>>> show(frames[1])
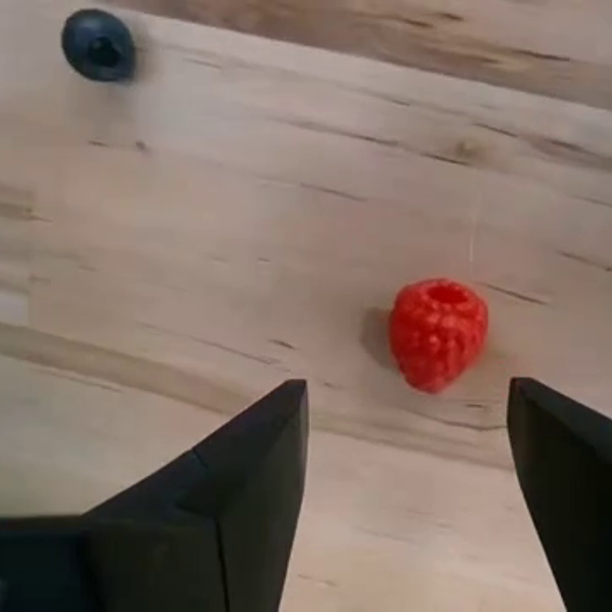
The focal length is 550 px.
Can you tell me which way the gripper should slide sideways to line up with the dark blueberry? left
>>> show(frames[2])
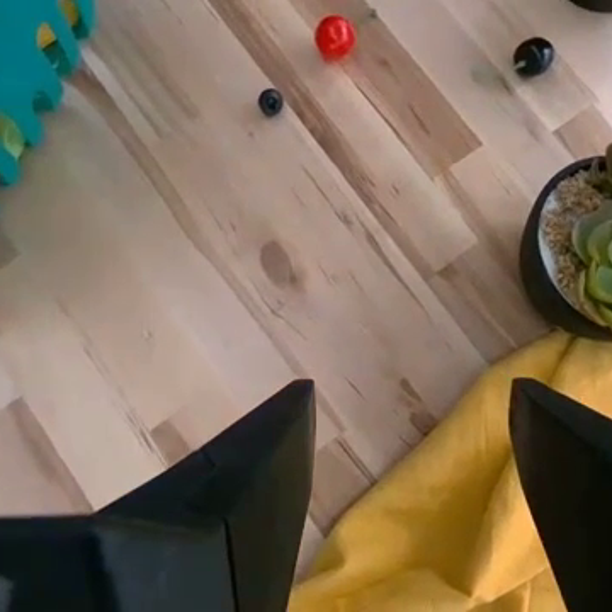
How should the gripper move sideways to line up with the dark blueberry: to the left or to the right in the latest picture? right
